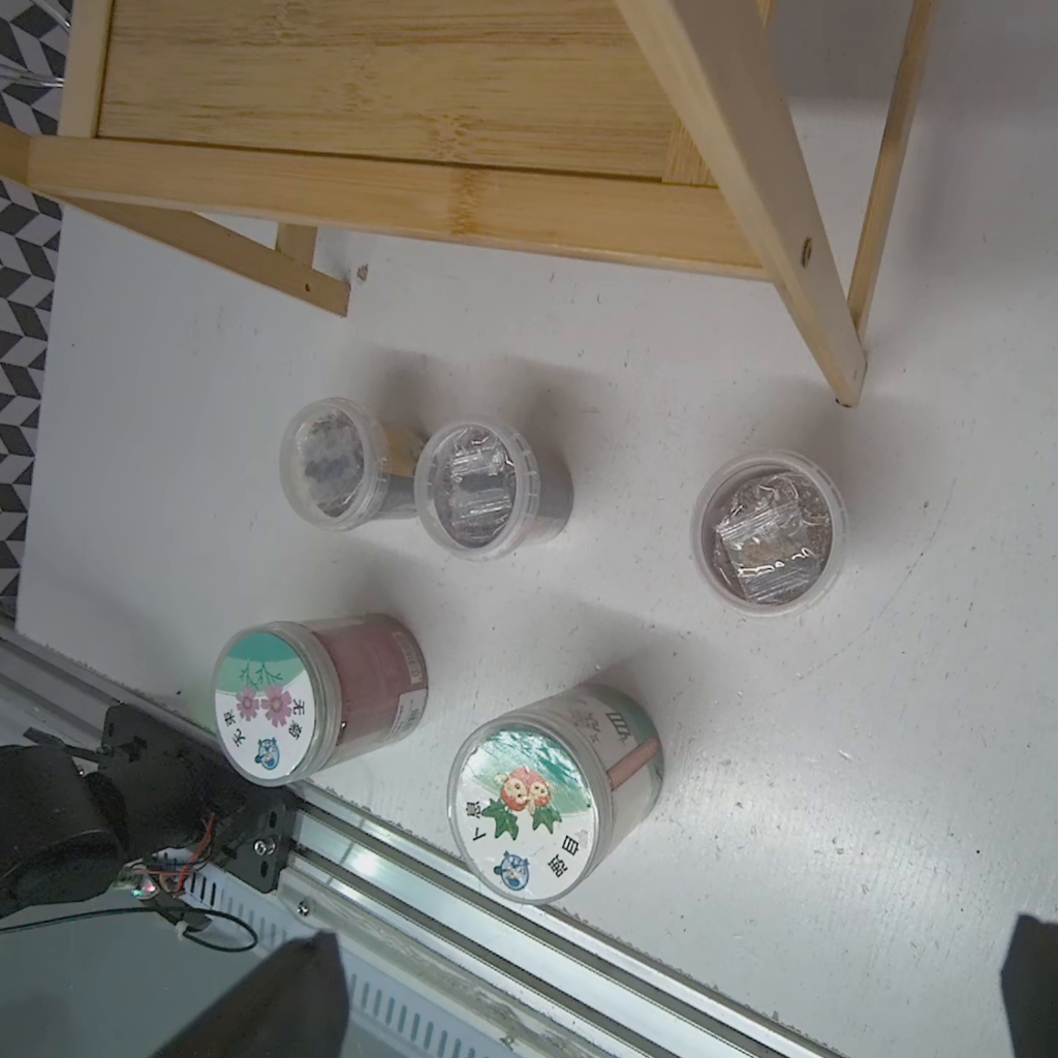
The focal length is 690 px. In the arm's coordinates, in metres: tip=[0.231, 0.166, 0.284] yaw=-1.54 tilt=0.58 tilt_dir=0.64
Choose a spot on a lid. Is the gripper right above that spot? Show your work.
Lid: pixel (277, 687)
Going straight down, the gripper lands at: (828, 678)
Offset right in the picture ≈ -0.273 m
Offset up in the picture ≈ -0.011 m
Picture right, in the arm's axes = (cos(yaw), sin(yaw)) = (cos(-1.54), sin(-1.54)) = (0.031, -1.000)
Picture up, in the arm's axes = (-sin(yaw), cos(yaw)) = (1.000, 0.031)
Move = offset right × picture right + offset up × picture up = -0.273 × (0.031, -1.000) + (-0.011) × (1.000, 0.031) = (-0.019, 0.273) m
New position = tip + move = (0.231, 0.166) + (-0.019, 0.273) = (0.212, 0.439) m
Distance to move = √((-0.019)² + 0.273²) = 0.274 m
Lined up (within 0.02 m)? 0.274 ≥ 0.02, so no
